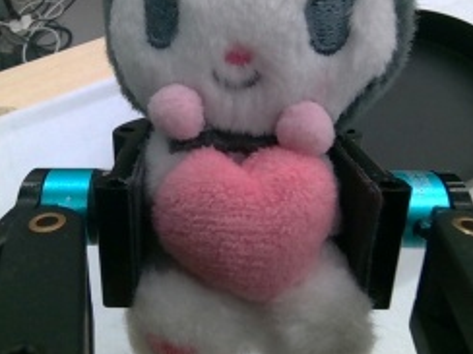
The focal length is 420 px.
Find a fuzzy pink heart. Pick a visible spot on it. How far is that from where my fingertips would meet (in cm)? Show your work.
Where the fingertips would meet: at (230, 154), depth ~ 11.2 cm
Fuzzy pink heart: at (245, 213), depth ~ 6.6 cm
Ahead = object depth - fingertip depth = 6.6 - 11.2 = -4.6 cm
Right of the fingertips ~ -0.2 cm
Down from the fingertips ~ 0.7 cm
Distance = sqrt(ahead**2 + right**2 + down**2) = sqrt((-4.6)**2 + (-0.2)**2 + 0.7**2) = 4.7 cm
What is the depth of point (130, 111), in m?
0.34
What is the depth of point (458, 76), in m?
0.34
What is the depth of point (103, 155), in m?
0.32
